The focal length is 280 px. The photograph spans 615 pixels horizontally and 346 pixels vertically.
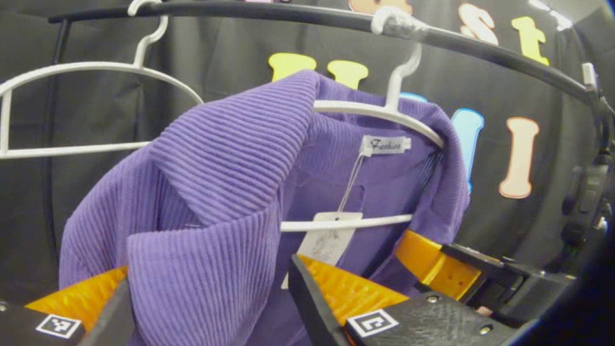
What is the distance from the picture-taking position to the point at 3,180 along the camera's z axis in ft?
1.523

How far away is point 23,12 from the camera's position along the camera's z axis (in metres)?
0.333

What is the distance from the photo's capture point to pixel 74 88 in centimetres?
61.7

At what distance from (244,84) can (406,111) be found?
0.760 metres

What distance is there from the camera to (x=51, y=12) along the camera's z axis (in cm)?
42.4

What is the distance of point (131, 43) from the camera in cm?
76.5

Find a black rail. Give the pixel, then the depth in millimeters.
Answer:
[261,14], 206 millimeters

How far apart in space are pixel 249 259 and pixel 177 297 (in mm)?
43

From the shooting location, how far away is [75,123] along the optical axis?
0.662m

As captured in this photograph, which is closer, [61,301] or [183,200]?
[61,301]

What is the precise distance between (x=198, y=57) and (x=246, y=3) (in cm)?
78.6

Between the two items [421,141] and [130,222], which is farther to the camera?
[421,141]

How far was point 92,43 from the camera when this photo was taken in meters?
0.618

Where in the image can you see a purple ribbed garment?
[210,214]

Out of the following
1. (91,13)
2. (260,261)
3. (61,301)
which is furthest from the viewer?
(91,13)

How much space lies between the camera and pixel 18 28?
0.343 metres

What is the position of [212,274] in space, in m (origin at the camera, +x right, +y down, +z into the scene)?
(-0.041, 0.058, 0.123)

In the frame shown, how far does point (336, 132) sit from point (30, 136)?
0.884 m

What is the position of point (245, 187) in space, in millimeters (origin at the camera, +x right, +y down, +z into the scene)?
(-29, 8, 129)

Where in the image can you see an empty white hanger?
(44, 106)
